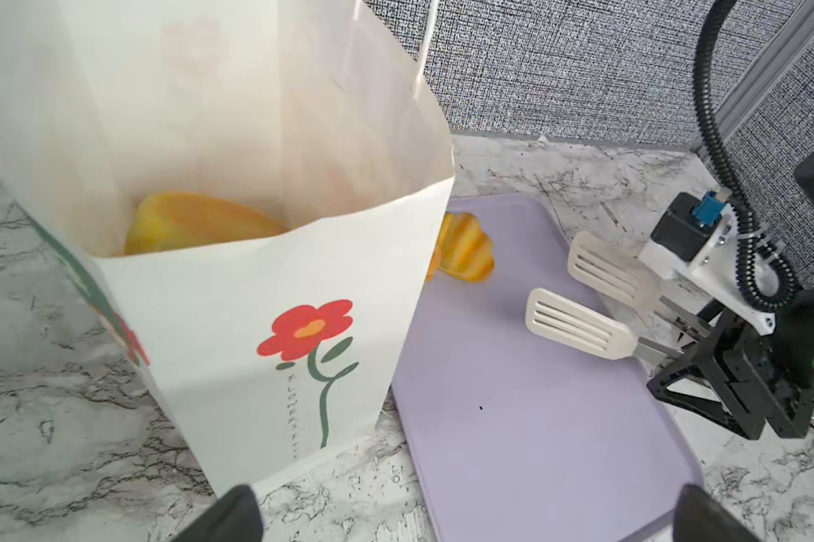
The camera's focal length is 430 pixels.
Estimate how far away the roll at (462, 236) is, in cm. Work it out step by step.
Actual size: about 6.7 cm
Endpoints: (460, 279), (464, 212)
Size in pixels = sqrt((464 - 460)^2 + (279 - 212)^2) = 67 px
Distance = focal length * actual size / size in pixels = 430 * 6.7 / 67 = 43.0 cm
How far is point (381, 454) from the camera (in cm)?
34.4
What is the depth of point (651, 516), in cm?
37.9
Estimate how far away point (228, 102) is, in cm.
29.3
